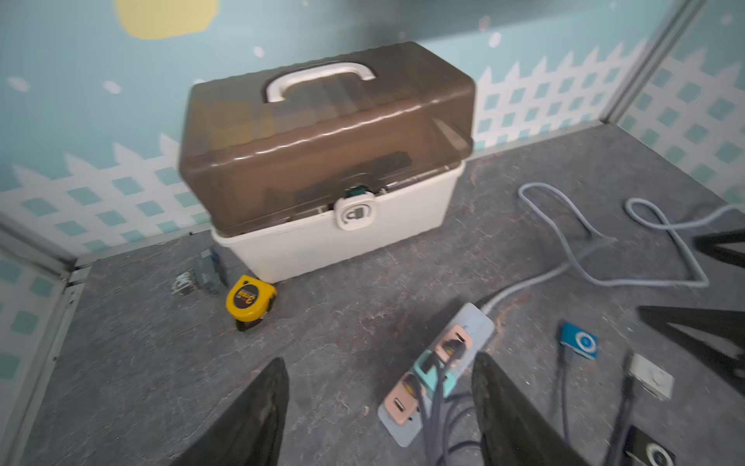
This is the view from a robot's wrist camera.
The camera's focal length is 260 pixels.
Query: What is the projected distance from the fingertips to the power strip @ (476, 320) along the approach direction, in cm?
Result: 18.9 cm along the approach axis.
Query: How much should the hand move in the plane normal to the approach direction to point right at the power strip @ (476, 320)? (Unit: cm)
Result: The gripper should go 13.0 cm right and 16.9 cm down.
